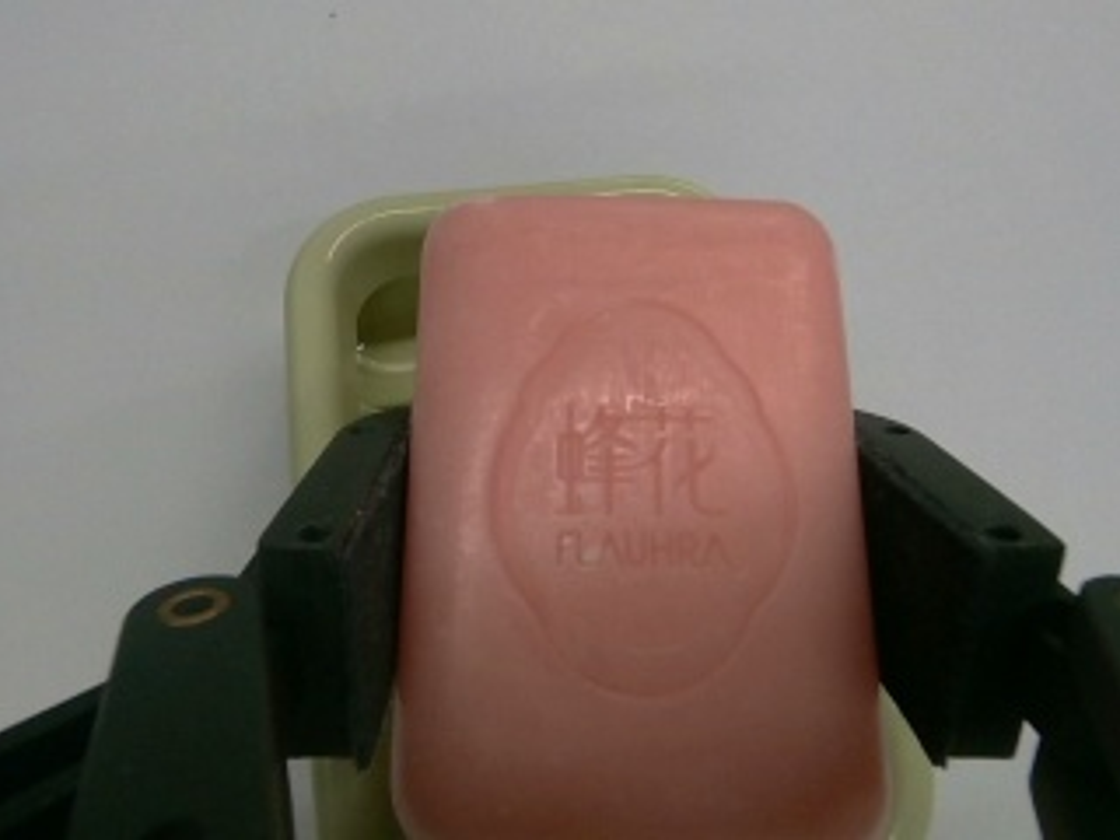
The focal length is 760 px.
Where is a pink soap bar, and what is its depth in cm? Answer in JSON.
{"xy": [638, 701], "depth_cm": 7.5}
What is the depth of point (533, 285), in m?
0.085
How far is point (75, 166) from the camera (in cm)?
16.9
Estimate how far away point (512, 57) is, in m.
0.192
